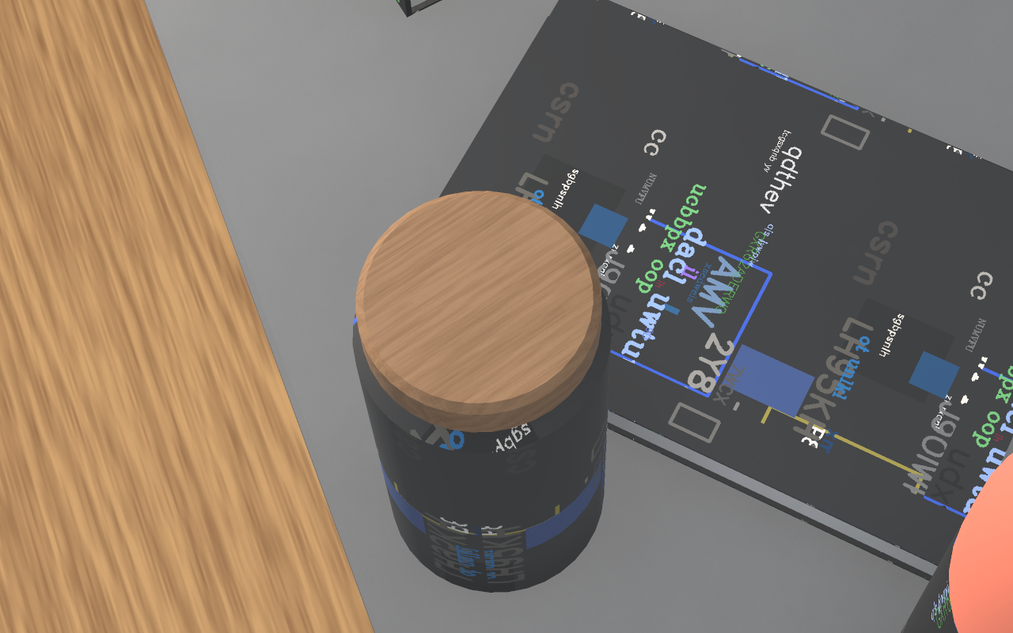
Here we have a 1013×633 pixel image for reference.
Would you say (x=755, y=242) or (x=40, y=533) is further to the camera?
(x=40, y=533)

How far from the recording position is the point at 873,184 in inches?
24.08

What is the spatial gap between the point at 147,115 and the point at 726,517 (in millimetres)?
1236

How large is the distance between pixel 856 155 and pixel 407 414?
0.685ft

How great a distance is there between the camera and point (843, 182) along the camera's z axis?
0.612 metres

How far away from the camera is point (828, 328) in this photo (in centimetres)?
59.2

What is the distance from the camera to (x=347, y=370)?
0.608 m

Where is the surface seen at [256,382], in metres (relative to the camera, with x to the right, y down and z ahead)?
(-0.204, 0.054, 1.635)

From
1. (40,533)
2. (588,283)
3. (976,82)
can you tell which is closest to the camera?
(588,283)

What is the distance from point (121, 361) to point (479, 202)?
3.984ft

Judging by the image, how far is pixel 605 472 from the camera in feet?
1.943

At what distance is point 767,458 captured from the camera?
0.576 m

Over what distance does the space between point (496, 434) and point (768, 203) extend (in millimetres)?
176

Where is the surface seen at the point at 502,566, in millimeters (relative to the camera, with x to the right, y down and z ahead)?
(-1, 68, 550)

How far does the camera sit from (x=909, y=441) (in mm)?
577

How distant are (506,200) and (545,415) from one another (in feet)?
0.168

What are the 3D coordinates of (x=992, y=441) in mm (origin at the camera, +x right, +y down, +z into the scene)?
(139, 36, 577)

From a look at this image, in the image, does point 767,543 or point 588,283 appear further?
point 767,543

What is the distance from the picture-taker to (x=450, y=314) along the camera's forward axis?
0.461m

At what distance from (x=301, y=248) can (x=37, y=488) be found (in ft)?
3.402

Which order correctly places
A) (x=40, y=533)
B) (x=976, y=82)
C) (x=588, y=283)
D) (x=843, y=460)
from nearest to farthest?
(x=588, y=283) < (x=843, y=460) < (x=976, y=82) < (x=40, y=533)

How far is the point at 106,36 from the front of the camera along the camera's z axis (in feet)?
5.825
